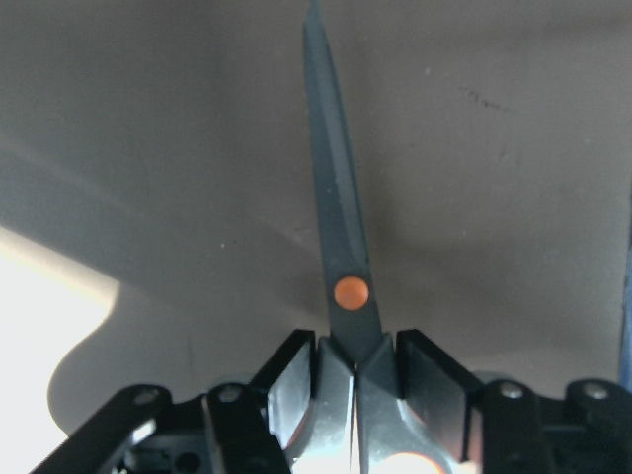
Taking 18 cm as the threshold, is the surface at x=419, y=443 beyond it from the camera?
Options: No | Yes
No
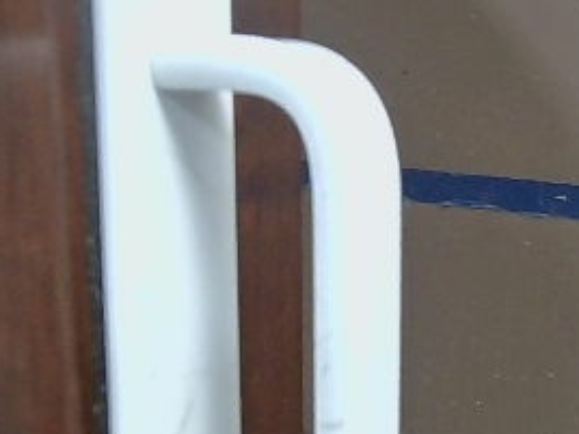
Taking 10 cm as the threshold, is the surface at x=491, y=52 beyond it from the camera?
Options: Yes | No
Yes
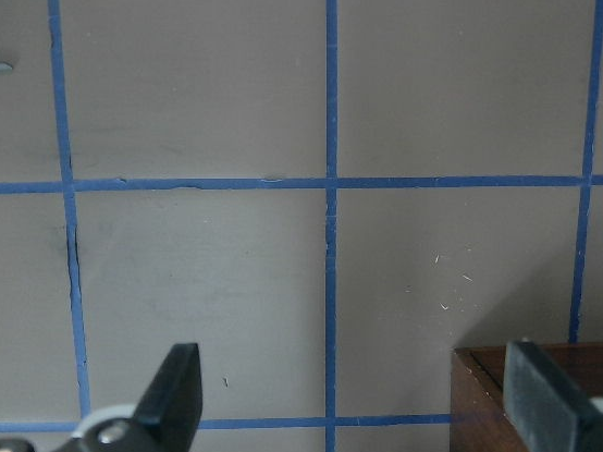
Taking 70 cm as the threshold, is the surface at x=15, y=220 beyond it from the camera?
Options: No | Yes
No
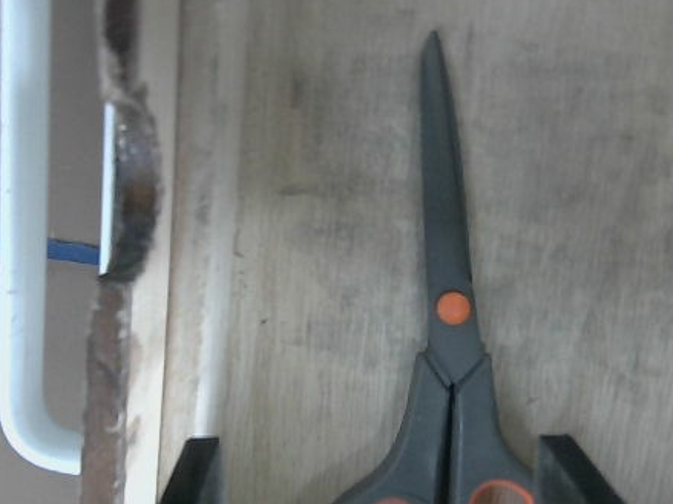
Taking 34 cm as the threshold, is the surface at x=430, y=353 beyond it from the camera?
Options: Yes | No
No
